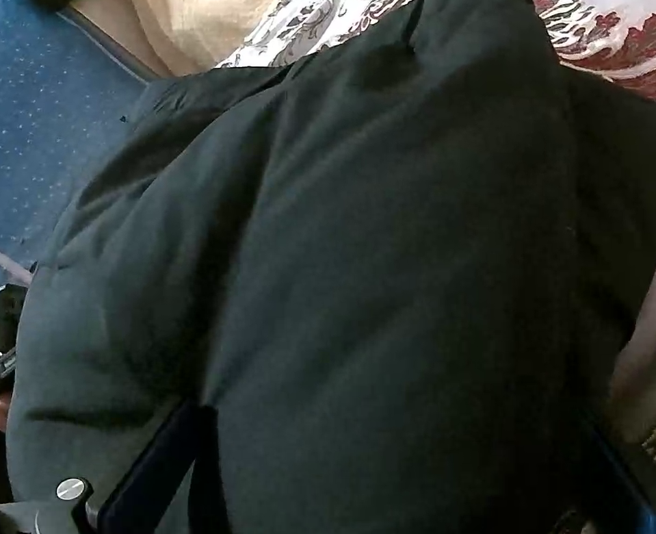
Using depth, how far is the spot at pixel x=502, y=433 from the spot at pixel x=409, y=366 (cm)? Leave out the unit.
2.1
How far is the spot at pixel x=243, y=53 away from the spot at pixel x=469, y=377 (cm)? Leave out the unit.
76.0
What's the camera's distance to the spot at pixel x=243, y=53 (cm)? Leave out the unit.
68.7
